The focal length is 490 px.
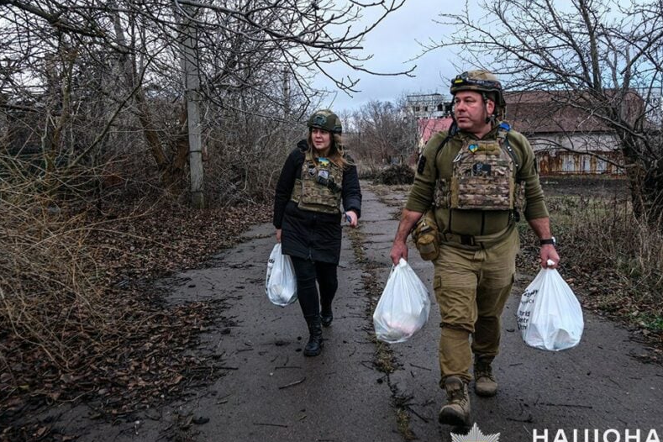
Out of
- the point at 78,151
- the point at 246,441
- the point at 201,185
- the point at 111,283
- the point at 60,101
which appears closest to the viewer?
the point at 246,441

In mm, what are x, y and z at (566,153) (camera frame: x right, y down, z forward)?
(3761, -1078, 7872)

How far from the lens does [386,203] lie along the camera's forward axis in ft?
60.2

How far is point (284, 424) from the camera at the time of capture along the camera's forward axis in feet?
9.80

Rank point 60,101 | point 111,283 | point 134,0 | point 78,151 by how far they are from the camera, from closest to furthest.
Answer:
point 134,0 → point 111,283 → point 60,101 → point 78,151

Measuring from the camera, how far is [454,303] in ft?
9.69

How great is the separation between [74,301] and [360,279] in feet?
11.5

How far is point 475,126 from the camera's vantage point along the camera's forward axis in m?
3.02

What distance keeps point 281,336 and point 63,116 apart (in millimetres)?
4598

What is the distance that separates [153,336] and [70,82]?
4801 millimetres

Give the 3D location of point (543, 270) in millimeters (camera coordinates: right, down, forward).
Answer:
(1356, 321, 3145)

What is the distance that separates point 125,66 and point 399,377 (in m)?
10.1

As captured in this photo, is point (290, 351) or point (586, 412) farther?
point (290, 351)

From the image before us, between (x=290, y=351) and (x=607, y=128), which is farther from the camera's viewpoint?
(x=607, y=128)

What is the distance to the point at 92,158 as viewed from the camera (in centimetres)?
862

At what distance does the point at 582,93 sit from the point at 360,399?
243 inches

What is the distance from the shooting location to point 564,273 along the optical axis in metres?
6.55

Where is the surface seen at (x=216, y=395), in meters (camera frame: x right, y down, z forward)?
(-0.80, 1.21, 3.40)

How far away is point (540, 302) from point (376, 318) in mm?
1036

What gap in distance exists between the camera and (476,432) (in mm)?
2799

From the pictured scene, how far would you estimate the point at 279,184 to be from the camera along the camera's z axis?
166 inches

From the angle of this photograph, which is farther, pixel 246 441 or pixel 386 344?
pixel 386 344

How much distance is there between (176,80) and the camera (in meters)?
9.21
